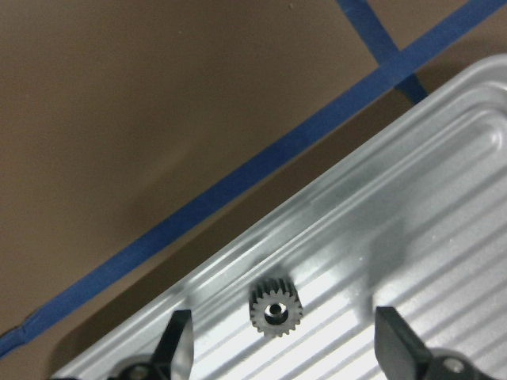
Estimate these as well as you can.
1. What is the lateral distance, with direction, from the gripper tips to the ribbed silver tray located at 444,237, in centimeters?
Looks like 6.7 cm right.
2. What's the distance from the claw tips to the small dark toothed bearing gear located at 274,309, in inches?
I estimate 0.4 in.
